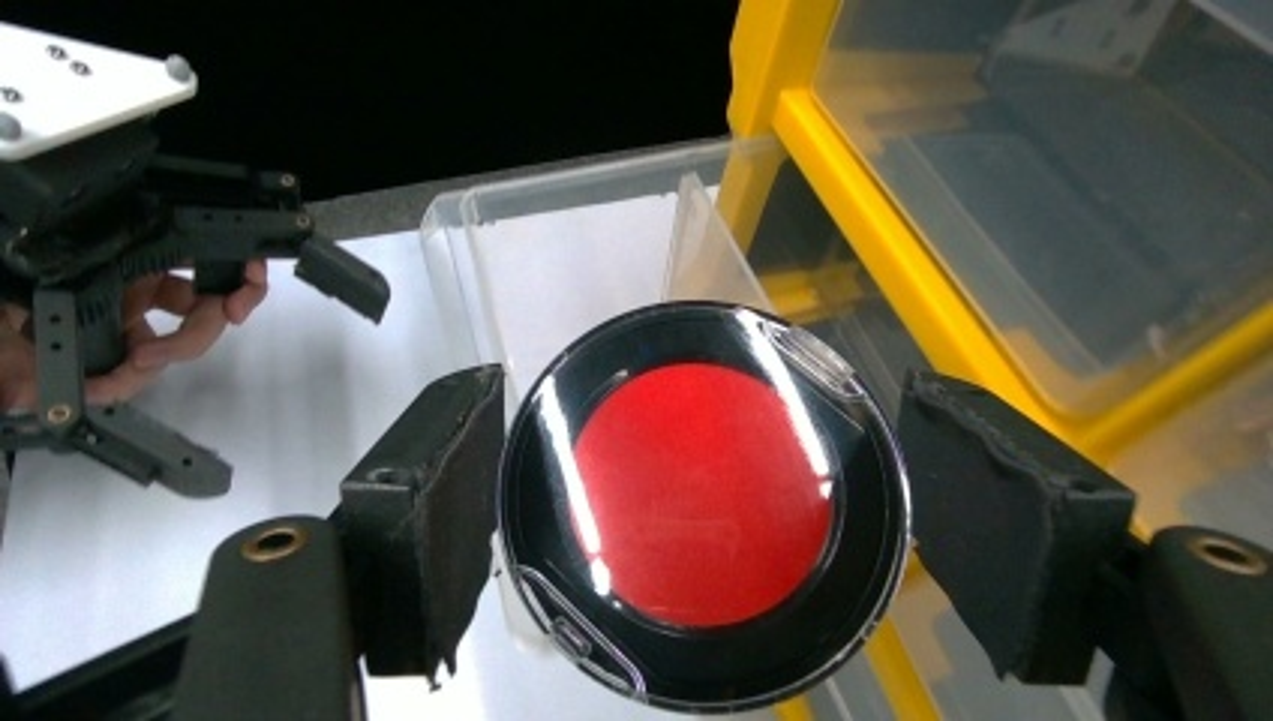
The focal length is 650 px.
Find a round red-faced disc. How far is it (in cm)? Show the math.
Position in the image: (701, 509)
Opposite edges: (701, 365), (701, 626)
Size in pixels = 626 − 365 = 261 px
Real size ≈ 3.3 cm
Distance = focal length × real size / size in pixels = 650 × 3.3 / 261 = 8.2 cm
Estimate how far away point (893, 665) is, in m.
0.196
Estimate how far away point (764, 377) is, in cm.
8.7
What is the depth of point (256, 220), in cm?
25.9
